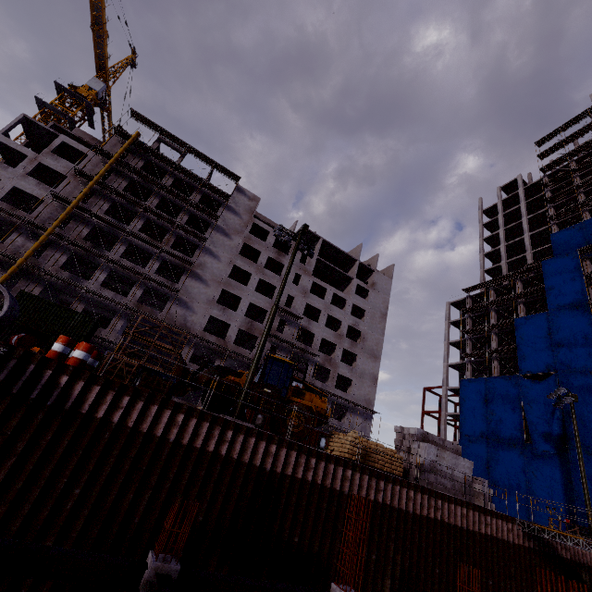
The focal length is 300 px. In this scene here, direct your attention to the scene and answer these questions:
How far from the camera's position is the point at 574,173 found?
49.0 m

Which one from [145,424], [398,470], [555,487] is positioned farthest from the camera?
[555,487]

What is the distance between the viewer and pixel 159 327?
12.5 m

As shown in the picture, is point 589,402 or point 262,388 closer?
point 262,388

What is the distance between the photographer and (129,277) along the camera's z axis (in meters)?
33.8

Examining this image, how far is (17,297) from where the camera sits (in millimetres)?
24578

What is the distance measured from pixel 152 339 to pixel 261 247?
32.8 meters

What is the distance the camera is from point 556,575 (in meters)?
17.9

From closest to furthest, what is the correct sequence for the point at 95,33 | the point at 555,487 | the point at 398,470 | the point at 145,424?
the point at 145,424, the point at 398,470, the point at 555,487, the point at 95,33

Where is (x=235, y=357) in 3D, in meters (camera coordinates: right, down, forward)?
(-7.54, 7.65, 36.81)

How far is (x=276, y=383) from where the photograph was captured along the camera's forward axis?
38281mm

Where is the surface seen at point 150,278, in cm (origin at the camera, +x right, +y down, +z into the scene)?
(-1669, -196, 3391)

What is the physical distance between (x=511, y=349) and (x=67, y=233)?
56578 millimetres

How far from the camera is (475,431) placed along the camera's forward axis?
3856 cm

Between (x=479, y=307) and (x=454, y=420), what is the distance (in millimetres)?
18675

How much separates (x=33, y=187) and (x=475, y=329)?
60.6m

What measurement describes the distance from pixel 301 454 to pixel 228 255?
31971 millimetres

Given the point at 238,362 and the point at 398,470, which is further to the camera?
the point at 238,362

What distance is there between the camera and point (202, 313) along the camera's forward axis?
36531mm

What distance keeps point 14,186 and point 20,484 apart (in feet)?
118

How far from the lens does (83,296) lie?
102 ft

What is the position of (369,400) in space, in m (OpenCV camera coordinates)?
(11.04, 15.62, 44.44)

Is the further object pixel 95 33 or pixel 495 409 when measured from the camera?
pixel 95 33
